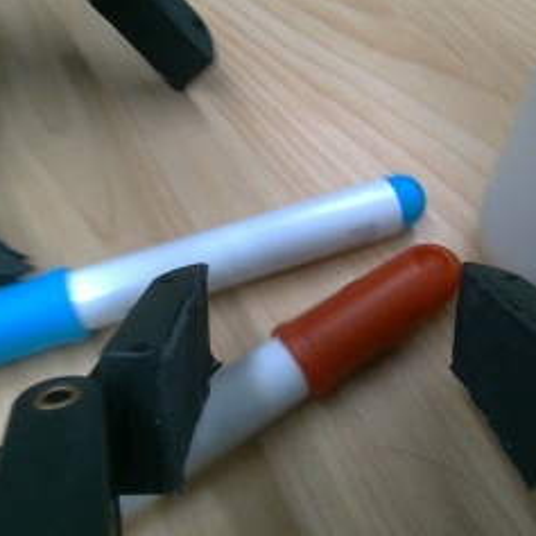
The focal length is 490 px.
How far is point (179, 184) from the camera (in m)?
0.145
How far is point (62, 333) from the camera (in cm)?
10.8
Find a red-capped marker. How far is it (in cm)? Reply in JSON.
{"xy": [342, 333], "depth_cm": 10.3}
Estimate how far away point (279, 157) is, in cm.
15.1
